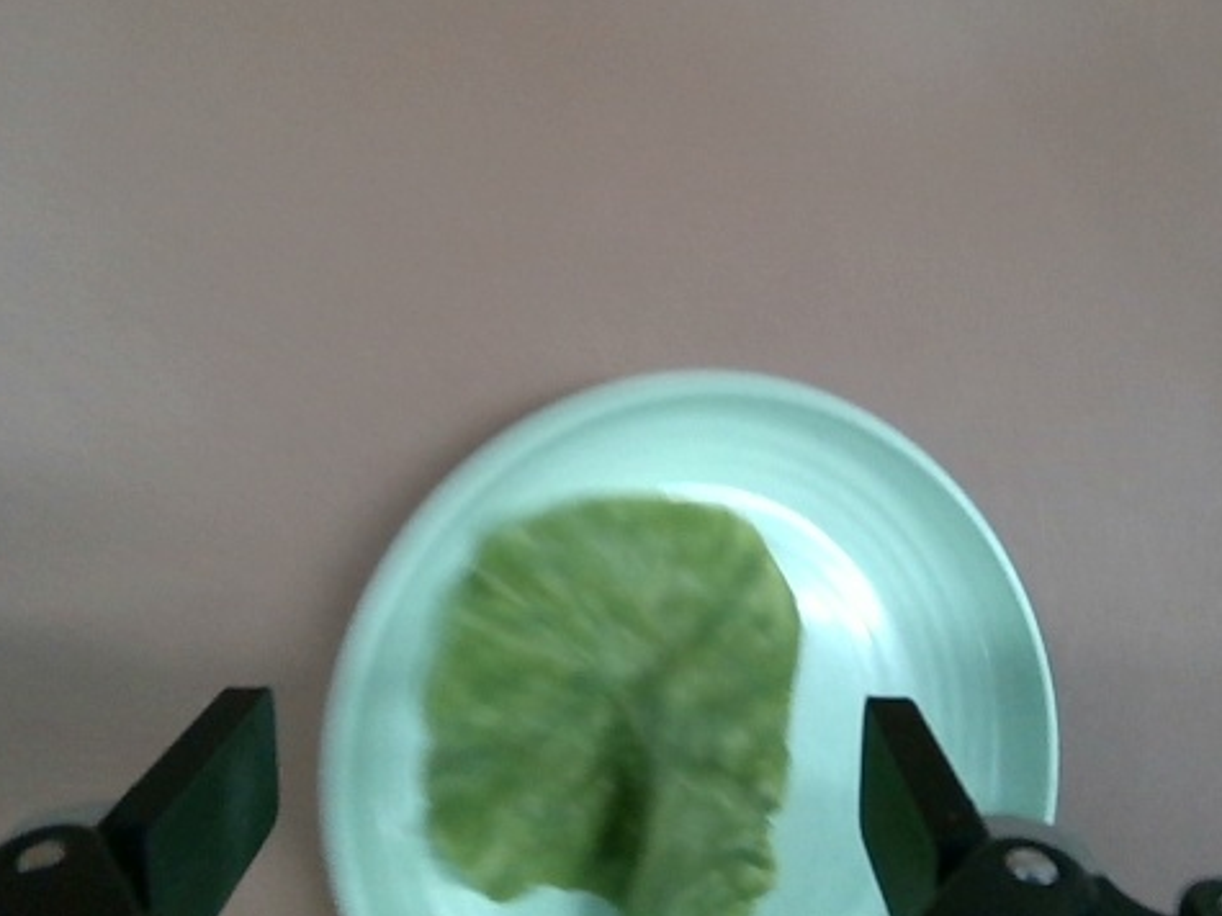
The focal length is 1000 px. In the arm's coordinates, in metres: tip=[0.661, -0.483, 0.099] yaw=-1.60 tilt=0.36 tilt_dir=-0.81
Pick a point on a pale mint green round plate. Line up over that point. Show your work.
Pale mint green round plate: at (932, 590)
Spot straight below the gripper: (501, 668)
Gap right in the picture: about 0.126 m
Gap up in the picture: about 0.016 m
Picture right, in the arm's axes = (cos(yaw), sin(yaw)) = (cos(-1.60), sin(-1.60)) = (-0.029, -1.000)
Picture up, in the arm's axes = (-sin(yaw), cos(yaw)) = (1.000, -0.029)
Move = gap right * picture right + gap up * picture up = 0.126 * (-0.029, -1.000) + 0.016 * (1.000, -0.029) = (0.012, -0.126) m
Goal = tip + move = (0.661, -0.483) + (0.012, -0.126) = (0.673, -0.609) m
Distance to move = sqrt(0.012^2 + (-0.126)^2) = 0.127 m
Lined up before moving (within 0.02 m)? 0.127 >= 0.02, so no
